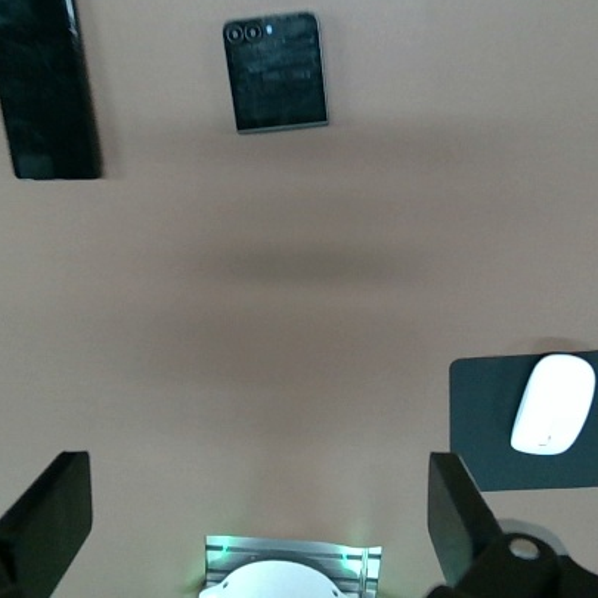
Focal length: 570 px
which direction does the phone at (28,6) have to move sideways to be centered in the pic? Right.
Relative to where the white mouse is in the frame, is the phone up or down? Up.
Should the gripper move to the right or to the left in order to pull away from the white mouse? Left.
